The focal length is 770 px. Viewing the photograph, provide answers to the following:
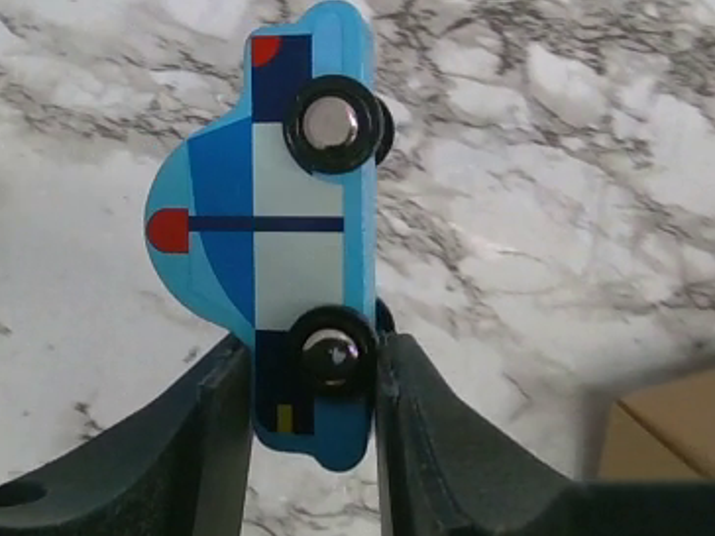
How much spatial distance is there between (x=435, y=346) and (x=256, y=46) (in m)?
0.160

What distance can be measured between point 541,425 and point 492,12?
153 mm

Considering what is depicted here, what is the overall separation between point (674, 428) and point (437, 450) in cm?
17.4

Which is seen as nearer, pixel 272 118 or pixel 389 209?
pixel 272 118

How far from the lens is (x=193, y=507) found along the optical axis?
8.4cm

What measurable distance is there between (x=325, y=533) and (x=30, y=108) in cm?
16.5

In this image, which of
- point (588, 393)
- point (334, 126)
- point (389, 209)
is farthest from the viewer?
point (588, 393)

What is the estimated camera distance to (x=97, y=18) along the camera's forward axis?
8.71 inches

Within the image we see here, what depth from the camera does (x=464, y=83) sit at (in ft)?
0.875

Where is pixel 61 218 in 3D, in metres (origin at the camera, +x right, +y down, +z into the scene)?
(-0.086, -0.014, 0.223)

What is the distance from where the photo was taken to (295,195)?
0.134 meters

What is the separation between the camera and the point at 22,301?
22.2 centimetres

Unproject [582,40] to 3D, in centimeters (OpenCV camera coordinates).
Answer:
(8.3, -8.4, 28.3)

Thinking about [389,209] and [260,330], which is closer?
[260,330]

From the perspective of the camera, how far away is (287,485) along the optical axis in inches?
10.14

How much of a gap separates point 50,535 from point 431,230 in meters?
0.226

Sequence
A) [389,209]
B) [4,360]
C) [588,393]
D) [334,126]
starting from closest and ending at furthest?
[334,126], [4,360], [389,209], [588,393]

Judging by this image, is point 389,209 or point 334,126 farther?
point 389,209

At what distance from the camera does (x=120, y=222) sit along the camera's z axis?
0.753 feet

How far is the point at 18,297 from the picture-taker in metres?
0.221

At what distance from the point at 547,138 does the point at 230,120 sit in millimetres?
174

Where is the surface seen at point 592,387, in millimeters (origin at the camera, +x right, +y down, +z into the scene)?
(91, 46, 300)

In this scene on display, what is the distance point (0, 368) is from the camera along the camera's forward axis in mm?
221
